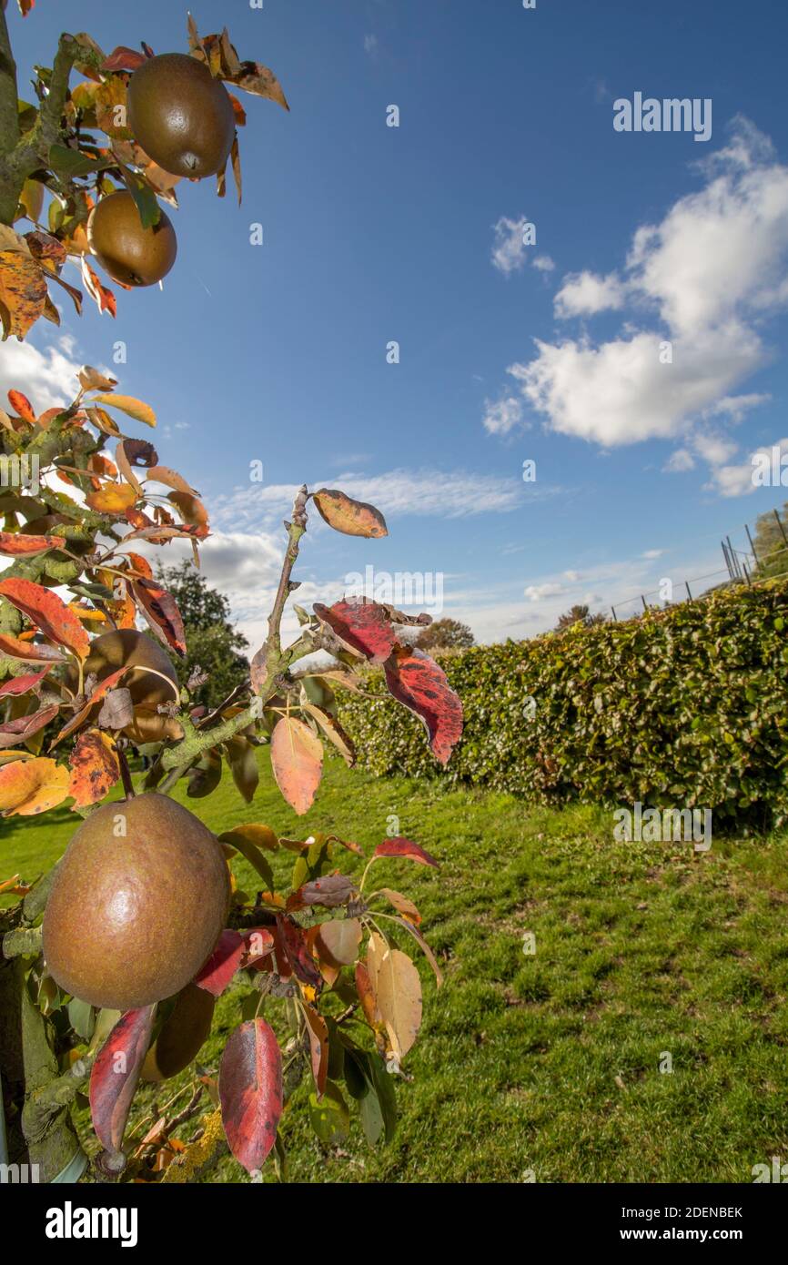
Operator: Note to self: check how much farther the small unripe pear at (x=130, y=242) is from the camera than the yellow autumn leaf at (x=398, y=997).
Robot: 2.7 inches
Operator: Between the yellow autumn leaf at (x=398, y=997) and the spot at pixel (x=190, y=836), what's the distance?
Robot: 6.7 inches
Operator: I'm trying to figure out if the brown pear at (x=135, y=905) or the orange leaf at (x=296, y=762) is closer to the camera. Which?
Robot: The brown pear
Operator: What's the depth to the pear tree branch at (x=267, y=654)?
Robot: 12.2 inches
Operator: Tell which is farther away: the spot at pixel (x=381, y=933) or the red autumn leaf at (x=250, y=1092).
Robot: The spot at pixel (x=381, y=933)
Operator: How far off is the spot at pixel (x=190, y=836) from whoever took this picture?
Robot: 11.7 inches
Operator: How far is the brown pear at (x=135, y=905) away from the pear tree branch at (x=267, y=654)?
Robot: 4.3 inches
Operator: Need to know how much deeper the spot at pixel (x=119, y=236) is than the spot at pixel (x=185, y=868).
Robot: 7.0 inches
